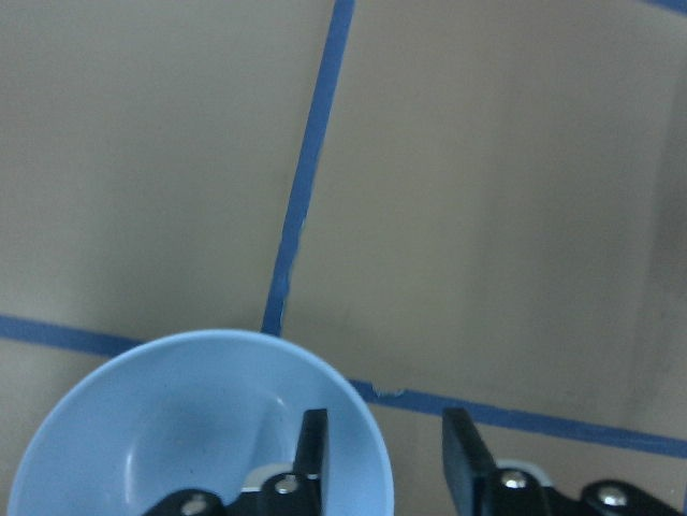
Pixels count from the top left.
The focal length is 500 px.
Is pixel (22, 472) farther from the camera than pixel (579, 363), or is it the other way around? Pixel (579, 363)
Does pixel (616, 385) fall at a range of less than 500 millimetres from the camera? Yes
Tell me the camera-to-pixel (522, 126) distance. 305 millimetres
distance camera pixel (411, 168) 293 millimetres
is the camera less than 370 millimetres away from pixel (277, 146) Yes
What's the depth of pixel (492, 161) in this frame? 301 millimetres
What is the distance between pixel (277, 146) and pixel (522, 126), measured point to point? 150 millimetres
